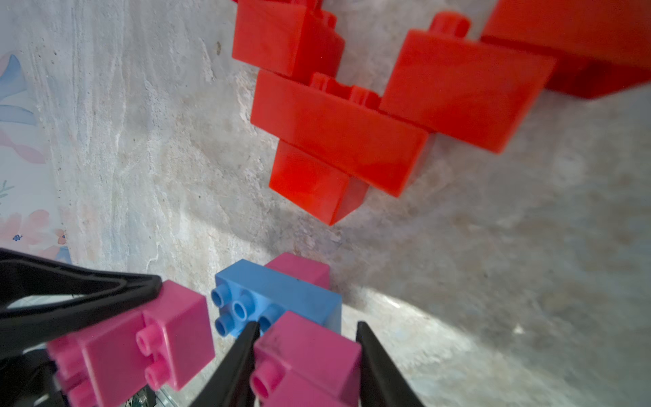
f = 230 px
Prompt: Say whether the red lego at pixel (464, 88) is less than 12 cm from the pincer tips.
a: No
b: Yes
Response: b

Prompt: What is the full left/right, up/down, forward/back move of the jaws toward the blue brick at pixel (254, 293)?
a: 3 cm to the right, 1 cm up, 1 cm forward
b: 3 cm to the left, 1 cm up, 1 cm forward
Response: b

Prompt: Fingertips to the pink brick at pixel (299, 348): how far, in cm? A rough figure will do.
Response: 2 cm

